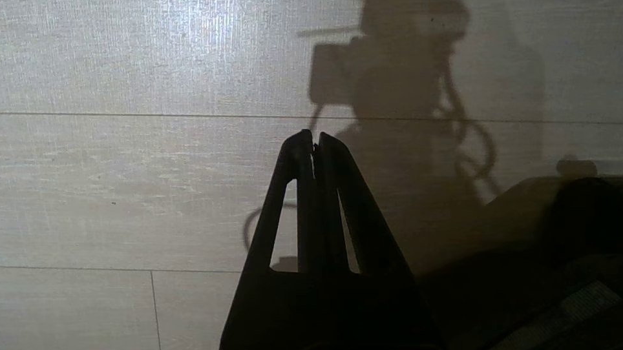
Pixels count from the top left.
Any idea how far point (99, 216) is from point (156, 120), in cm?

14.1 cm

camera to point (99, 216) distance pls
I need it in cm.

47.3 cm

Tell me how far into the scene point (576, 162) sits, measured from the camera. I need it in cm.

48.6 cm

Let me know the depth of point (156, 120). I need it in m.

0.434 m

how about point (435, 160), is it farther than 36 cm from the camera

Yes

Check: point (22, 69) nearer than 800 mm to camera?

Yes

